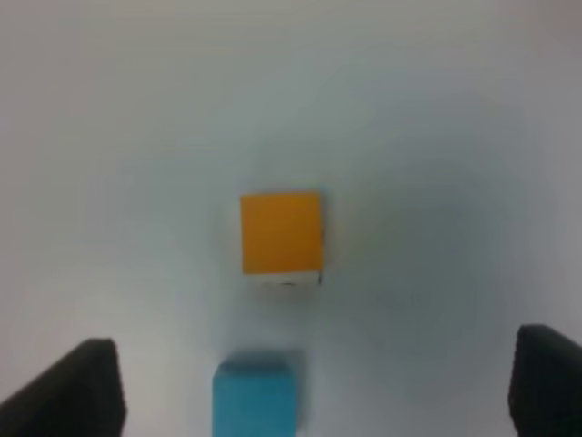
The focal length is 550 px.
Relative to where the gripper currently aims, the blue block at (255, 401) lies 17 millimeters left and 110 millimeters down.
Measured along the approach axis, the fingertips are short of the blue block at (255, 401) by 115 millimeters.
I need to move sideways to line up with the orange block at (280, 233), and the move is 4 millimeters left.
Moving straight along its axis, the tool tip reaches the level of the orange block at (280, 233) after 152 millimeters.
